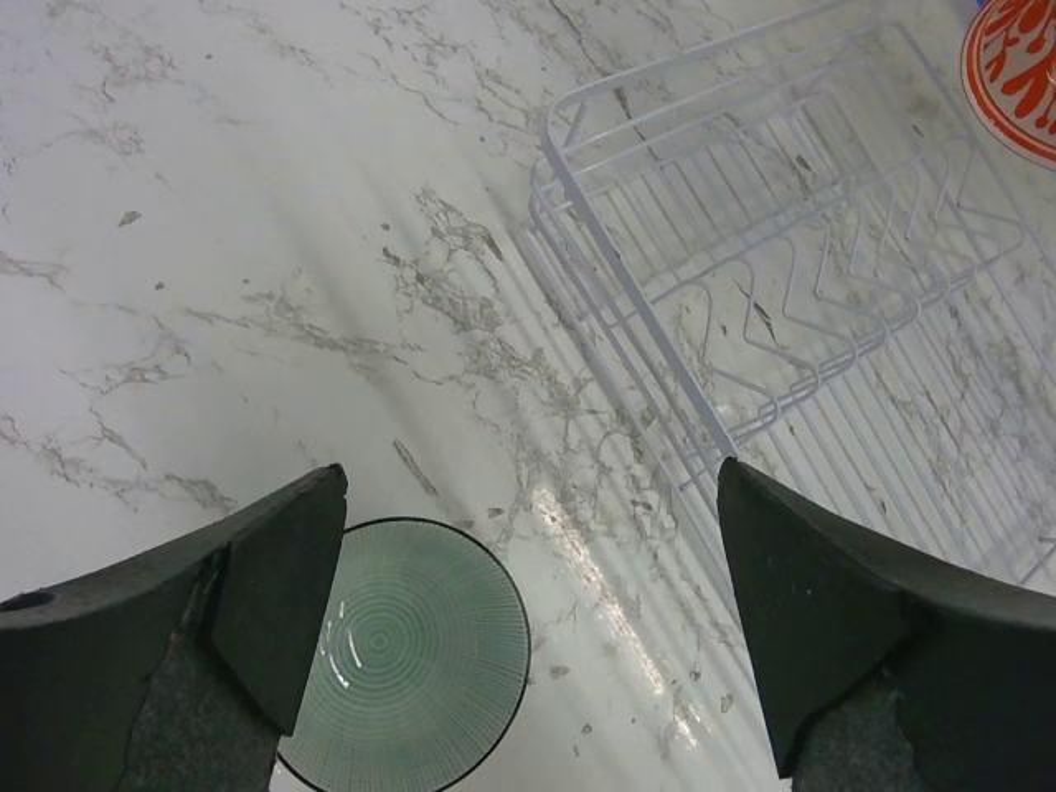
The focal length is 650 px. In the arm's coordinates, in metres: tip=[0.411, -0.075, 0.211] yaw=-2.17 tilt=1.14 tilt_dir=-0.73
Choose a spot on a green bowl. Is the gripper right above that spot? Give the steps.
Green bowl: at (423, 652)
Going straight down, the gripper lands at: (447, 518)
Offset right in the image ≈ -0.005 m
Offset up in the image ≈ -0.059 m
Image right, in the arm's axes = (cos(yaw), sin(yaw)) = (cos(-2.17), sin(-2.17)) = (-0.564, -0.826)
Image up, in the arm's axes = (-sin(yaw), cos(yaw)) = (0.826, -0.564)
Move = offset right × image right + offset up × image up = -0.005 × (-0.564, -0.826) + (-0.059) × (0.826, -0.564) = (-0.046, 0.037) m
Target = tip + move = (0.411, -0.075) + (-0.046, 0.037) = (0.365, -0.038) m
Distance to move = √((-0.046)² + 0.037²) = 0.059 m
Lined up (within 0.02 m)? 0.059 ≥ 0.02, so no
